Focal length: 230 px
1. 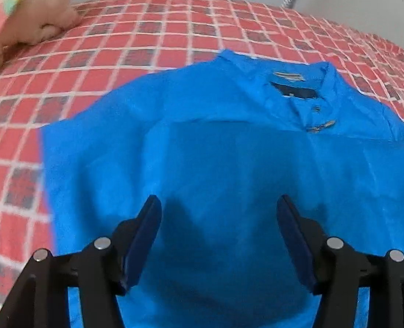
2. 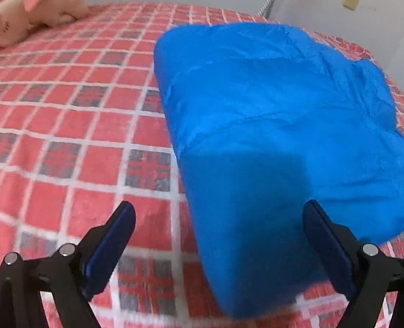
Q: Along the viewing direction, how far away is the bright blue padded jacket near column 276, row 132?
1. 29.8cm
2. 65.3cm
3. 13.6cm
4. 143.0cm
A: 3
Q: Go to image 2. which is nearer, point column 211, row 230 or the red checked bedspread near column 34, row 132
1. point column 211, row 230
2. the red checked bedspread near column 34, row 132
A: 1
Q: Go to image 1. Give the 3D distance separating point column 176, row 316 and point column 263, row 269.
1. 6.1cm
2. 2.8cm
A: 1
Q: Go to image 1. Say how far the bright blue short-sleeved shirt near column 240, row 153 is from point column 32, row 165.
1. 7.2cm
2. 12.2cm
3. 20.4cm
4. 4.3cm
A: 3
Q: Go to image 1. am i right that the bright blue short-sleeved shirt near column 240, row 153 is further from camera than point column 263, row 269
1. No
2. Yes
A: 2
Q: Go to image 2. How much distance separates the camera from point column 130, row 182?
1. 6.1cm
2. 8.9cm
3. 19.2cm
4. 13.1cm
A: 3
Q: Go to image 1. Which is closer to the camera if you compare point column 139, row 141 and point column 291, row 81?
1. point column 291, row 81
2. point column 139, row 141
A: 2
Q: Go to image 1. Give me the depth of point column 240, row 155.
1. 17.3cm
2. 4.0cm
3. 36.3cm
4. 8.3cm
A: 1
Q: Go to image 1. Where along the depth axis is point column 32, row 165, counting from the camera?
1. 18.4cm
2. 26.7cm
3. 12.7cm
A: 1
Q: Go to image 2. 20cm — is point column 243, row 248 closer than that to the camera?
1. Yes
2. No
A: 1
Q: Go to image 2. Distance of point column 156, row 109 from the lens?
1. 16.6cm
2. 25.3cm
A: 2
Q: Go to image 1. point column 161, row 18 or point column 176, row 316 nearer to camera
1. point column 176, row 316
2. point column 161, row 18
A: 1
